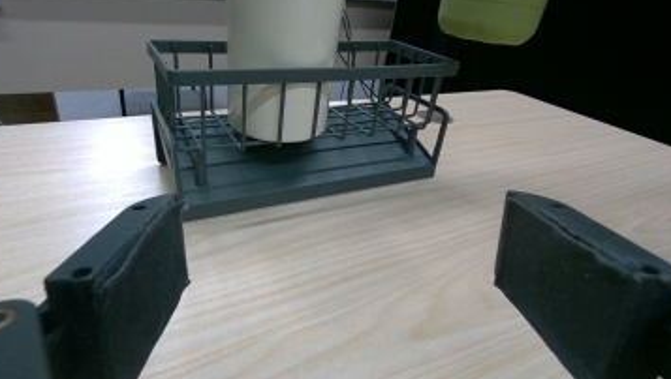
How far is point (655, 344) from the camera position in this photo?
7.0 cm

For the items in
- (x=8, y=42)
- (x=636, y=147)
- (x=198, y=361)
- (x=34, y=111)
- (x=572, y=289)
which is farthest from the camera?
(x=34, y=111)

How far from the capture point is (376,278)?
0.252 metres

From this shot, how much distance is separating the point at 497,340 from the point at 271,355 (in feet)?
0.391

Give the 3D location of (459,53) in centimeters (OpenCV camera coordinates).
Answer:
(47.5, -52.5, 159.2)

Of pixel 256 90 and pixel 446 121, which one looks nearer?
pixel 256 90

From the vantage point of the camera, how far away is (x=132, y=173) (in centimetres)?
32.5

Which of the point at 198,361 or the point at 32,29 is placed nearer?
the point at 198,361

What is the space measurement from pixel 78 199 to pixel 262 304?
0.552 feet

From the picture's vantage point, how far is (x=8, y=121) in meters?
1.579

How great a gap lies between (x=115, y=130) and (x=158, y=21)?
1181mm

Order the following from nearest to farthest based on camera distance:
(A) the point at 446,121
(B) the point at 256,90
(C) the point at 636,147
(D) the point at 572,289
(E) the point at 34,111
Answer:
(D) the point at 572,289
(B) the point at 256,90
(A) the point at 446,121
(C) the point at 636,147
(E) the point at 34,111

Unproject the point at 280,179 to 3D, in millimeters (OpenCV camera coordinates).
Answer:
(-42, -8, 313)

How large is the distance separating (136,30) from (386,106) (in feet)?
4.194

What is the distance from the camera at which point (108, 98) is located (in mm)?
2226

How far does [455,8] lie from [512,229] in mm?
239

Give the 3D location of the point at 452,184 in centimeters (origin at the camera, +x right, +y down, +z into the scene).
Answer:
(10.5, -0.4, 37.8)

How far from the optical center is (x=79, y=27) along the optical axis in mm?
1269

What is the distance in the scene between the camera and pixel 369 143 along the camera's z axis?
370mm

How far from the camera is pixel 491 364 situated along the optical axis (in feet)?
0.681

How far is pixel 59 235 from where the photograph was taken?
0.246 meters

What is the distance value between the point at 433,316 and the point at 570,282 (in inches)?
6.32

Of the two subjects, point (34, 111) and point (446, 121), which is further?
point (34, 111)
